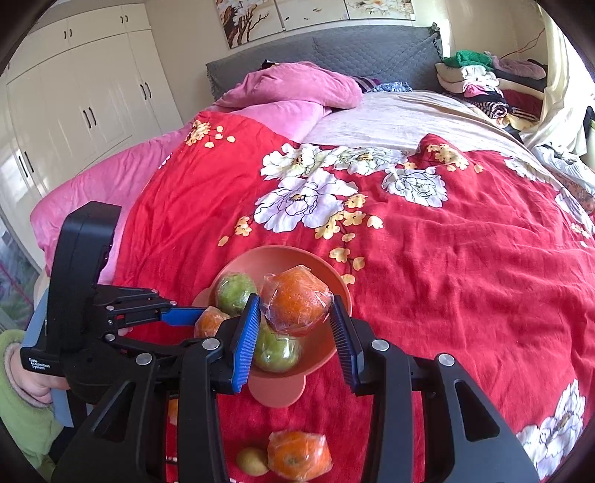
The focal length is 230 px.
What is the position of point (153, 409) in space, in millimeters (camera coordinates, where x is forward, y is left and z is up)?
(47, 45, -52)

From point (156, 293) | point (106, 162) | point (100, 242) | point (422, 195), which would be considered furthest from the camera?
point (106, 162)

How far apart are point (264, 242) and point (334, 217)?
0.304 ft

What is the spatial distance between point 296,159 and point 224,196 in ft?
0.555

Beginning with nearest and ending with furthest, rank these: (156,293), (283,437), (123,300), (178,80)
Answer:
(283,437), (123,300), (156,293), (178,80)

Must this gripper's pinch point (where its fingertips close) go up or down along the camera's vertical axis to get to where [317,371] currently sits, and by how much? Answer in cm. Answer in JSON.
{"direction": "down", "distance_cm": 6.4}

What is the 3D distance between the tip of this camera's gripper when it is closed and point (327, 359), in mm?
59

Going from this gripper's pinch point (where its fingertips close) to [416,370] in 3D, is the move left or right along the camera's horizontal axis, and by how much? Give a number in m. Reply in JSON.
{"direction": "right", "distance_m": 0.044}

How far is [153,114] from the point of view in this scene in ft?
6.278

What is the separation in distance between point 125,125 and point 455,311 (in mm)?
2721

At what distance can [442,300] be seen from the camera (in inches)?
6.56

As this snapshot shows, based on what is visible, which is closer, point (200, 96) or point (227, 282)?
point (227, 282)

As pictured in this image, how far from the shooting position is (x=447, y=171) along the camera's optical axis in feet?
0.952

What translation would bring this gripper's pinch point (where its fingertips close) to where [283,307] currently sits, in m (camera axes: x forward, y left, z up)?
(-0.024, 0.007, 0.007)

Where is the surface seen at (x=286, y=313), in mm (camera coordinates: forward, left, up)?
(104, 4, -32)

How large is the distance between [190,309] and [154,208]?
0.239 metres

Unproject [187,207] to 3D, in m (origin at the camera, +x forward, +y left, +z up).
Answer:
(0.368, 0.188, 0.065)

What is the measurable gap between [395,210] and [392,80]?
1.756 metres

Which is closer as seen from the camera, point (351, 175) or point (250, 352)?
point (250, 352)

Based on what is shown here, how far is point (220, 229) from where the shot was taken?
33.0 cm

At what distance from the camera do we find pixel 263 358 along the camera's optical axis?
0.510 ft

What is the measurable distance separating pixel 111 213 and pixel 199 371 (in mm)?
80

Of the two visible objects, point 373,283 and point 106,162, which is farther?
point 106,162

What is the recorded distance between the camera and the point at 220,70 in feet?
5.333

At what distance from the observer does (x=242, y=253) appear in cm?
28.2

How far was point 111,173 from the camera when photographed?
34.9 cm

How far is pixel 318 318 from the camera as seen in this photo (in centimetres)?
10.5
